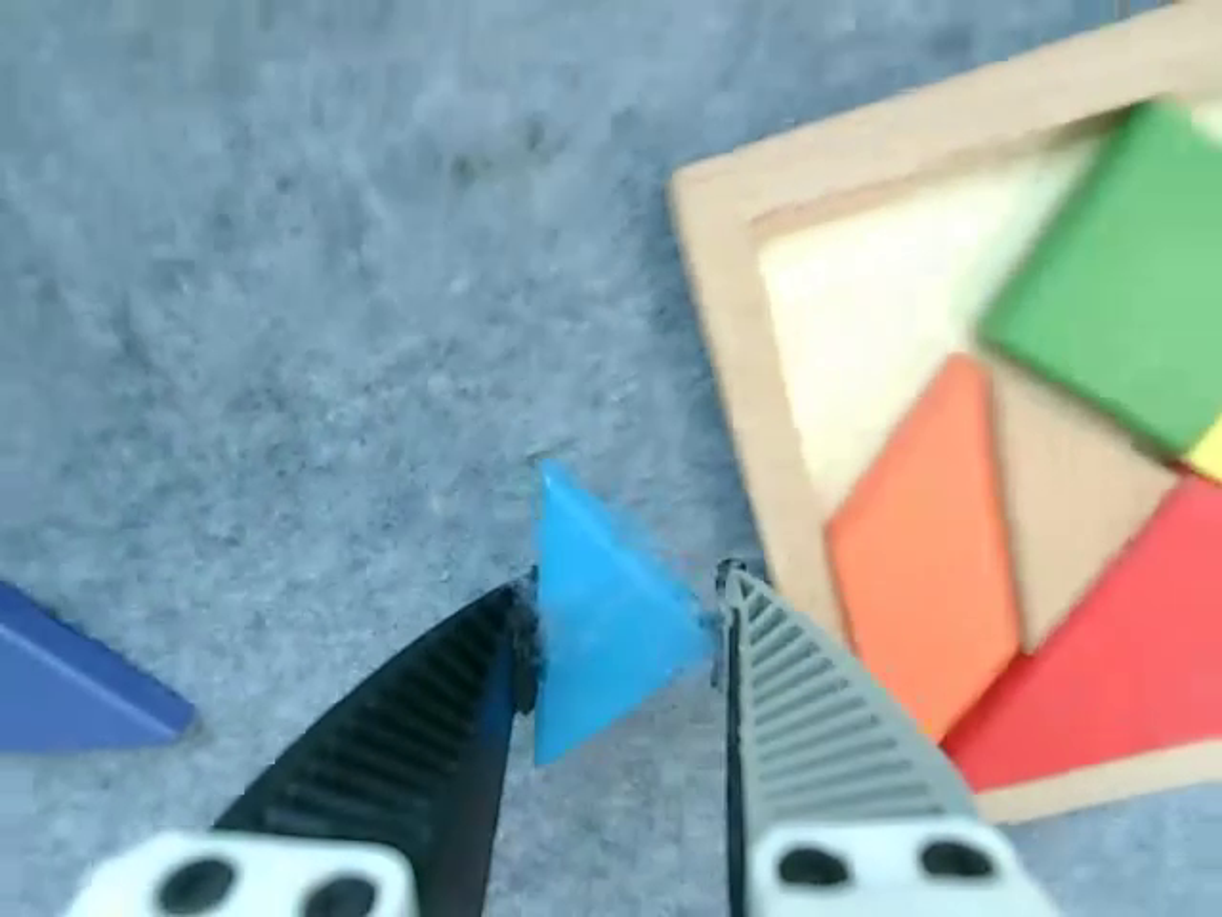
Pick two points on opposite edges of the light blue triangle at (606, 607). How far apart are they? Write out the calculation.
Actual span ≈ 2.4 cm
Edge pixels: (533, 609), (699, 605)
Span in pixels = sqrt((699 - 533)^2 + (609 - 605)^2) = 166 px
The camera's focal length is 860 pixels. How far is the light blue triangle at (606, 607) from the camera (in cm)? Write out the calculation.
Distance from the camera = focal length * actual span / span in pixels = 860 * 2.4 / 166 = 12.4 cm
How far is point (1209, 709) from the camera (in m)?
0.138
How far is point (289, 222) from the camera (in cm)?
12.6
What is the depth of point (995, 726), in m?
0.142
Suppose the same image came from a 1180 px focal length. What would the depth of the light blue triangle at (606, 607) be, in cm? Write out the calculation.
Distance from the camera = focal length * actual span / span in pixels = 1180 * 2.4 / 166 = 17.1 cm
